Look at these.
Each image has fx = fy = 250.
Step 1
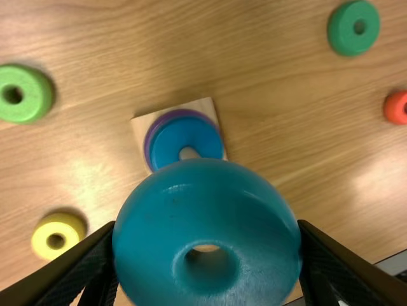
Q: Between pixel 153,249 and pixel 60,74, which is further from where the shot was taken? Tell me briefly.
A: Of pixel 60,74 and pixel 153,249, the one farther from the camera is pixel 60,74.
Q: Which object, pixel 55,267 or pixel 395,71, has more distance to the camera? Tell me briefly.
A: Depth comparison of pixel 55,267 and pixel 395,71: the farther is pixel 395,71.
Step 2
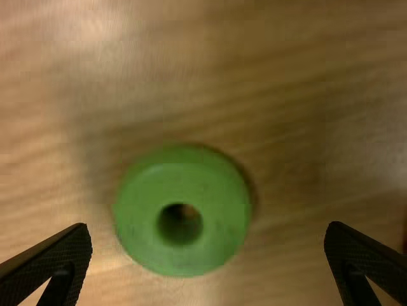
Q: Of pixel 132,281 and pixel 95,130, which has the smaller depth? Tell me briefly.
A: Comparing pixel 132,281 and pixel 95,130, the smaller distance from the camera belongs to pixel 95,130.
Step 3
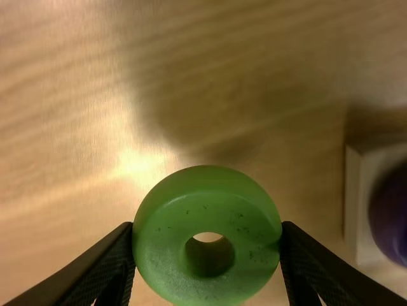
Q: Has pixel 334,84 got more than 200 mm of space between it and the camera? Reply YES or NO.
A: NO
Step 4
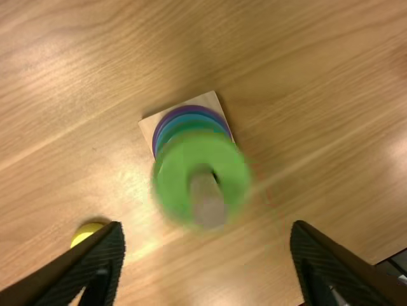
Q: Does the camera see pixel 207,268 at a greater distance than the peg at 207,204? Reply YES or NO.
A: YES
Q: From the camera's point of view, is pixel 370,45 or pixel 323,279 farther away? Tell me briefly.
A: Of pixel 323,279 and pixel 370,45, the one sitting further away is pixel 370,45.
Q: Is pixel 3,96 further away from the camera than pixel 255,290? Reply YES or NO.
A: NO
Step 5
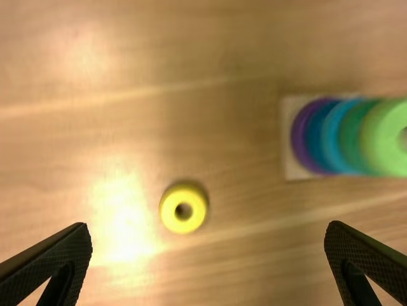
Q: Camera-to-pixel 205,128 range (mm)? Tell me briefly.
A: The estimated depth of pixel 205,128 from the camera is 260 mm.
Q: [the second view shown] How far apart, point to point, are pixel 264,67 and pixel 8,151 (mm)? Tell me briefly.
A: Pixel 264,67 and pixel 8,151 are 109 mm apart.
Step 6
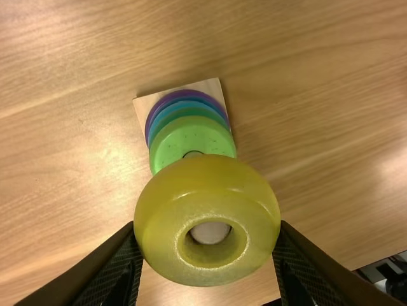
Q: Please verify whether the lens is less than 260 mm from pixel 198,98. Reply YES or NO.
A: YES
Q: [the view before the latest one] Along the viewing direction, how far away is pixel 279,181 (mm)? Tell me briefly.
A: The range from the camera to pixel 279,181 is 275 mm.
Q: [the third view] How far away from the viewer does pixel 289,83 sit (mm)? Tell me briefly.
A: Pixel 289,83 is at a depth of 128 mm.
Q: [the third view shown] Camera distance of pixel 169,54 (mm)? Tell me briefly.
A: Looking through the camera, pixel 169,54 is about 117 mm away.
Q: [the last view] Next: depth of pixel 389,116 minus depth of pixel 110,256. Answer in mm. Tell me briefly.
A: Relative to the camera, pixel 389,116 is deeper than pixel 110,256 by 217 mm.
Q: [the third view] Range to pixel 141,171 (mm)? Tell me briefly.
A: Pixel 141,171 has a depth from the camera of 143 mm.
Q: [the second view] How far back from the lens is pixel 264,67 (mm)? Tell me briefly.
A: Pixel 264,67 lies at roughly 93 mm from the camera.
